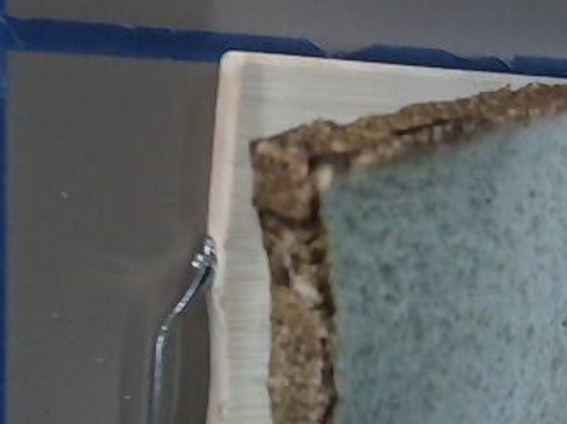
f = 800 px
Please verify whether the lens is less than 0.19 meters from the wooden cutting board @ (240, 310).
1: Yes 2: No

2: No

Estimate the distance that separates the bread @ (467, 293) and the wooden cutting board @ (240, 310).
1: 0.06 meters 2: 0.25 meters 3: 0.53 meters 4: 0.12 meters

4: 0.12 meters

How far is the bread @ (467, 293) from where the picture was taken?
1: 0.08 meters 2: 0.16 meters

2: 0.16 meters

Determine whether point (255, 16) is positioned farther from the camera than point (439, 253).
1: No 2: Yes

2: Yes

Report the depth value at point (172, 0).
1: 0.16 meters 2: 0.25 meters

2: 0.25 meters

